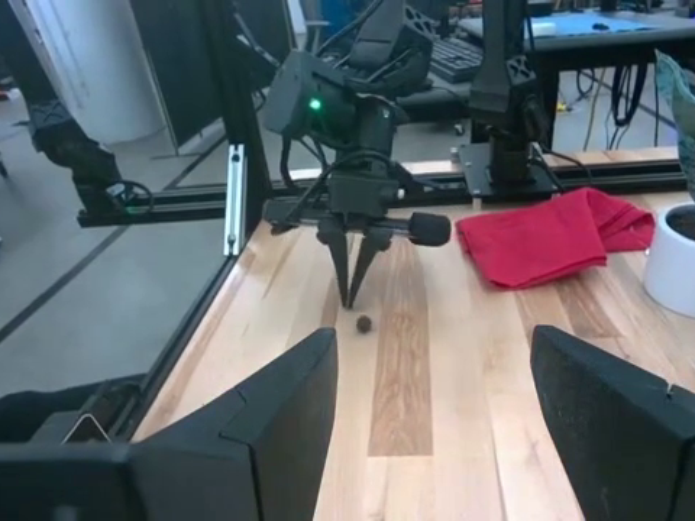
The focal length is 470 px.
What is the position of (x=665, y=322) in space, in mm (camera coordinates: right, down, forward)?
(289, 56, 399)

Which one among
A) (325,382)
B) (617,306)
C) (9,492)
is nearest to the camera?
(9,492)

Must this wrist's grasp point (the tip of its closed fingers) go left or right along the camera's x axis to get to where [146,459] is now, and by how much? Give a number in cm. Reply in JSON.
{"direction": "left", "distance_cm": 3.7}

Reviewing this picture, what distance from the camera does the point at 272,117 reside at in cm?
42.0

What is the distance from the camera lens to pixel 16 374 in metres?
1.835

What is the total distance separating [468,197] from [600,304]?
10.31 inches

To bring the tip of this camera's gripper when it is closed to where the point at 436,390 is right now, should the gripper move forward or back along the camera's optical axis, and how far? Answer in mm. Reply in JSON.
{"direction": "forward", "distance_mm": 267}

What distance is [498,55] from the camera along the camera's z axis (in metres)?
0.550

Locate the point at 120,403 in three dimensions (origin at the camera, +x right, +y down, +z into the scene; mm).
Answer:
(-180, 114, 391)

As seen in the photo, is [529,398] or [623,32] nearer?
[529,398]

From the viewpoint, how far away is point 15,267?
2.610m

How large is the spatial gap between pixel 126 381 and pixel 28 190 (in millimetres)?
3927

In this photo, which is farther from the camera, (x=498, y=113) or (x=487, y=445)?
(x=498, y=113)

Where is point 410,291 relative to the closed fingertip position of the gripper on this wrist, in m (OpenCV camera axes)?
(0.047, 0.014, 0.386)

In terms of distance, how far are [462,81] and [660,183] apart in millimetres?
529

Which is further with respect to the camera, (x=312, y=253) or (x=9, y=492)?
(x=312, y=253)

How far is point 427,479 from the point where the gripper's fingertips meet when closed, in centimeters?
24.2

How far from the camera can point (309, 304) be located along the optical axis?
0.501m

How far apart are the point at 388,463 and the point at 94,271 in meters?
2.482

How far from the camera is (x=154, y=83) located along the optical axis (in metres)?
3.593

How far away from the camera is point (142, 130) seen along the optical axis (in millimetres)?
4041

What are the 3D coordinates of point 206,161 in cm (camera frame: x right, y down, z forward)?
(-106.3, -75.6, 368.9)

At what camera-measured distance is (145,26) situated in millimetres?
3415

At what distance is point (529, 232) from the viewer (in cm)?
52.4

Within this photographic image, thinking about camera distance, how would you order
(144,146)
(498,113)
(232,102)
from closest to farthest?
1. (498,113)
2. (232,102)
3. (144,146)

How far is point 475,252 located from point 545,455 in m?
0.253
